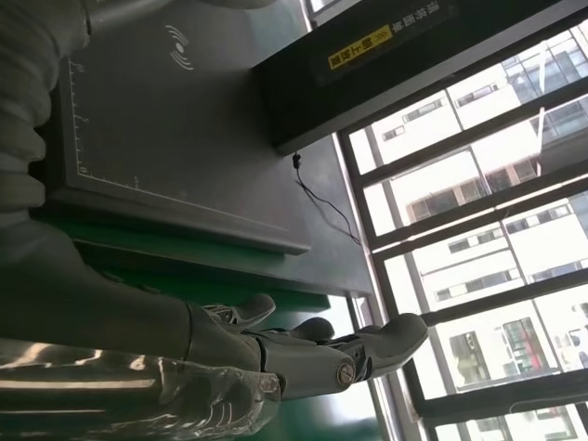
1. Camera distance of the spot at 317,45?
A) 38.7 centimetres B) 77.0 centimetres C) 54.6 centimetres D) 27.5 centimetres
C
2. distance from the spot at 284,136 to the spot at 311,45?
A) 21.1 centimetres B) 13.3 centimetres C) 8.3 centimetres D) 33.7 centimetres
B
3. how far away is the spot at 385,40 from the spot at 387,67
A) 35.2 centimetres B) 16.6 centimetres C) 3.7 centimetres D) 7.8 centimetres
C
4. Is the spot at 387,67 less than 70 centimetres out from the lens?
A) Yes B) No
A
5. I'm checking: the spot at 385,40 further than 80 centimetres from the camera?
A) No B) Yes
A
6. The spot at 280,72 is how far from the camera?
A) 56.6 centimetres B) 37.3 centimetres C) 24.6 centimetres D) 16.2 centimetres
A
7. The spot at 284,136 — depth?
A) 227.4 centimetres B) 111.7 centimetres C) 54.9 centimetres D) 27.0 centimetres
C
